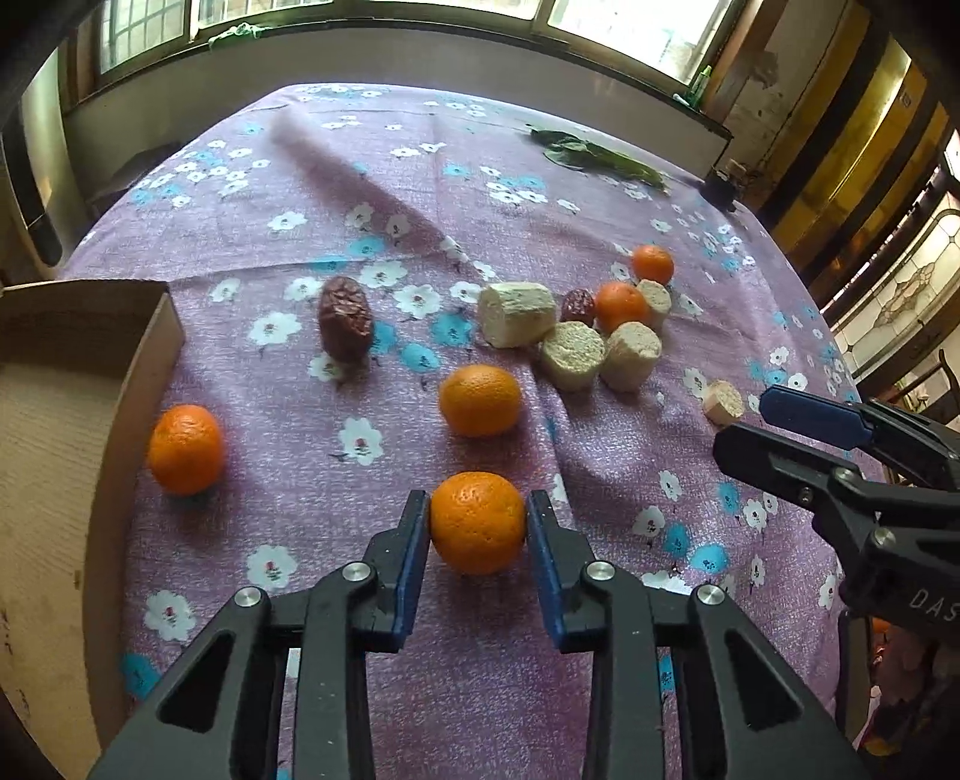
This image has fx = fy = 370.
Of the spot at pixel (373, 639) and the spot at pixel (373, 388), the spot at pixel (373, 639) is higher.
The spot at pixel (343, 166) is 23mm above the work surface.
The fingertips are 17mm off the work surface.
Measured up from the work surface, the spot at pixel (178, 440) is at 28mm.
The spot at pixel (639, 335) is 29mm above the work surface.
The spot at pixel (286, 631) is 60mm above the work surface.
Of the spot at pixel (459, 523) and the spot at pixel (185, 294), the spot at pixel (459, 523) is higher.
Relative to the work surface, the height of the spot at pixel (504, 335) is 18mm.
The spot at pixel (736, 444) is 73mm above the work surface.
